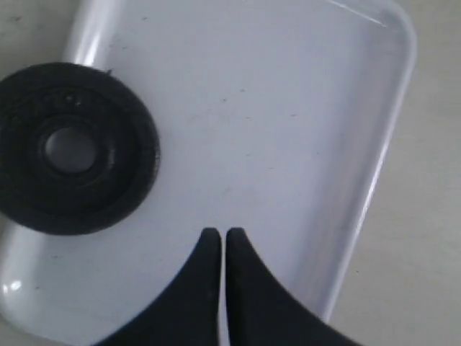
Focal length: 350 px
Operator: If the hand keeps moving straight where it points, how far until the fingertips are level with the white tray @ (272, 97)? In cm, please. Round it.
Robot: Roughly 13 cm.
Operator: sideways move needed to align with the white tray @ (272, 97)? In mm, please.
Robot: Estimate: 30 mm to the right.
